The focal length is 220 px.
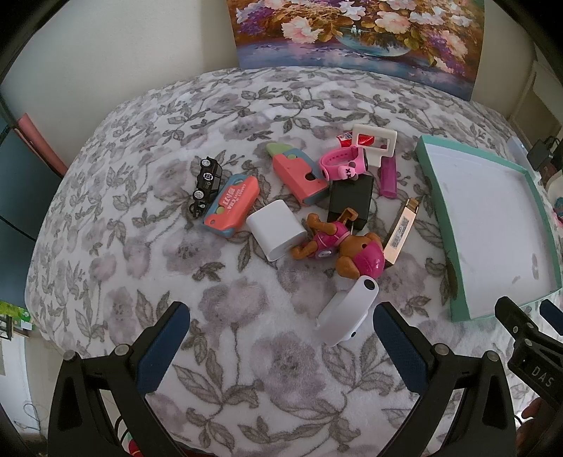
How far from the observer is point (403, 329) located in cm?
7.7

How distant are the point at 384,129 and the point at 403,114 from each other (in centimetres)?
15.5

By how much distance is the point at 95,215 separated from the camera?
0.883 ft

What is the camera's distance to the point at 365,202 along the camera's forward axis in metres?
0.191

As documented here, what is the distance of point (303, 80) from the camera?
0.339 meters

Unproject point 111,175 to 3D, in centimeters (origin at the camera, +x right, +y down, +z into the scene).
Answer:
(-32.3, -12.6, 30.3)

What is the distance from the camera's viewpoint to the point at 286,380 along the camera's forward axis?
0.160m

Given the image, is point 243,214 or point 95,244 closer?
point 243,214

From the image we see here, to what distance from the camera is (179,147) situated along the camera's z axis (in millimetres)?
292

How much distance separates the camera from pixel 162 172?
0.905ft

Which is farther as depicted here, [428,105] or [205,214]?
[428,105]

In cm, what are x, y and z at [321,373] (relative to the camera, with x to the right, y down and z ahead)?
(3.5, 11.5, 16.0)

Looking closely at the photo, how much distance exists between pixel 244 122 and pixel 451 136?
349 mm

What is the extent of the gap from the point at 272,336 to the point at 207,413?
0.107 metres

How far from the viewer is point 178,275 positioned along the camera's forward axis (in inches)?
8.30

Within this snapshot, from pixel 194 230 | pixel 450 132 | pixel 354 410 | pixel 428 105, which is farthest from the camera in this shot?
pixel 428 105

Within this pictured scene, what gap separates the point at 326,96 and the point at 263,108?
0.112m

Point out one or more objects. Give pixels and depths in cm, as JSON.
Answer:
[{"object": "fleecy floral blanket", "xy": [141, 176], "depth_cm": 28.1}]
